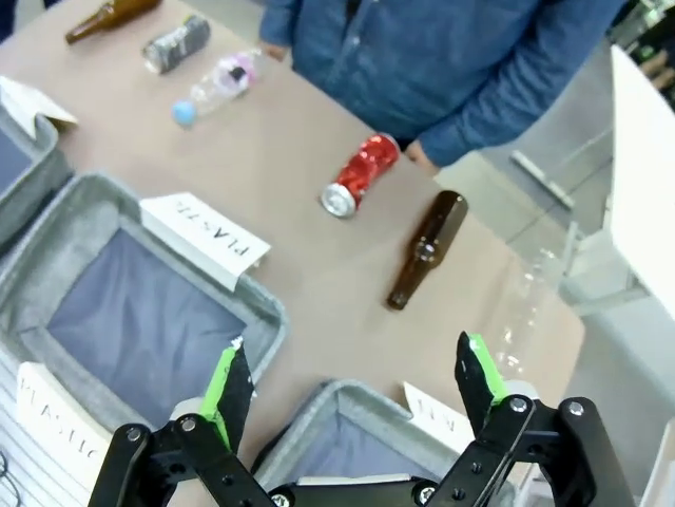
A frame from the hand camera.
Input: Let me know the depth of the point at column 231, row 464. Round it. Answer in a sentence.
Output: In camera coordinates, the point at column 231, row 464 has a depth of 8 centimetres.
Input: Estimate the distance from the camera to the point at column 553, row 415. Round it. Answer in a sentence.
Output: The distance between the lens and the point at column 553, row 415 is 9 centimetres.
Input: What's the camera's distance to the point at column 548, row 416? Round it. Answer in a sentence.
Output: The distance between the lens and the point at column 548, row 416 is 9 centimetres.
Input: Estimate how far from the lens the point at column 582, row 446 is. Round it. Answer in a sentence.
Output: The estimated depth of the point at column 582, row 446 from the camera is 7 centimetres.
